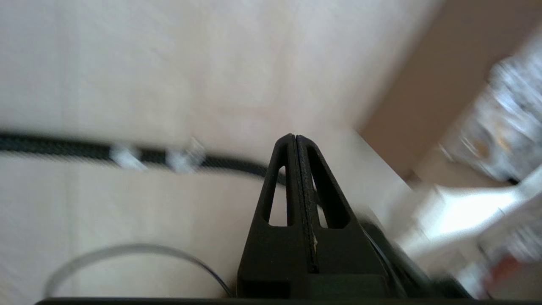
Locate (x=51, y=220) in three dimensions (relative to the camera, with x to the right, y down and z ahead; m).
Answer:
(-0.266, 0.079, 0.329)

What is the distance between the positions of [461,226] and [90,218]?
3.184 ft

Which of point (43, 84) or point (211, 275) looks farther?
point (211, 275)

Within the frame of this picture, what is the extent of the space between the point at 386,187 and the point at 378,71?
278mm

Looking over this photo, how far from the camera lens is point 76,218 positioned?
33.9 cm

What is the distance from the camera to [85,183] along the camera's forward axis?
0.313 metres

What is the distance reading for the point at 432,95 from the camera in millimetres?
316

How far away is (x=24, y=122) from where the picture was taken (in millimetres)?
250

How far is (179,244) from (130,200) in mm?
129

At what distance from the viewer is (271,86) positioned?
1.047 ft

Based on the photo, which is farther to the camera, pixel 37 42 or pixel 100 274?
pixel 100 274

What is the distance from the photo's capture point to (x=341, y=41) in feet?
1.028

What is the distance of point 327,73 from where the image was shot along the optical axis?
0.334 metres

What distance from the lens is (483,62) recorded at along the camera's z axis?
10.58 inches

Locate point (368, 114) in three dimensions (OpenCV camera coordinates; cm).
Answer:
(14.3, -6.1, 40.2)

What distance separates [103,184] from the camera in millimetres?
322

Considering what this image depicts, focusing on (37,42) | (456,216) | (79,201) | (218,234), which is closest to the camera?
(37,42)

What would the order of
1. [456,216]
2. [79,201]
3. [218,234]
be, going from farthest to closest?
[456,216]
[218,234]
[79,201]

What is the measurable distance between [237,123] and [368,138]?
19.6cm

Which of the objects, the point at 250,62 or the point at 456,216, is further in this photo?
the point at 456,216

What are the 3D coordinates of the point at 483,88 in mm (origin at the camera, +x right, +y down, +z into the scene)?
(210, -66, 268)

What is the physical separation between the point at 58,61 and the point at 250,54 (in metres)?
0.170

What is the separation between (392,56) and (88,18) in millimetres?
332
